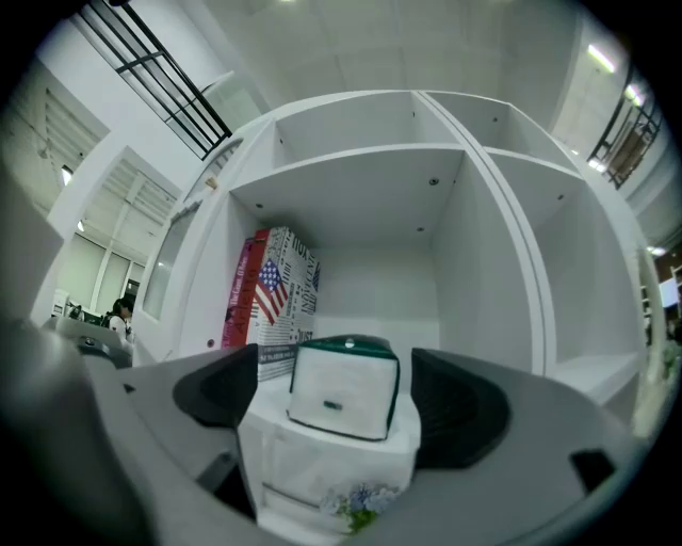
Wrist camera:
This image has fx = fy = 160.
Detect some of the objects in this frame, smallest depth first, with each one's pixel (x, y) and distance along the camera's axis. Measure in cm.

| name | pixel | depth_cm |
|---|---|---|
| newspaper print book box | [347, 385] | 11.2 |
| newspaper print book box | [272, 305] | 23.4 |

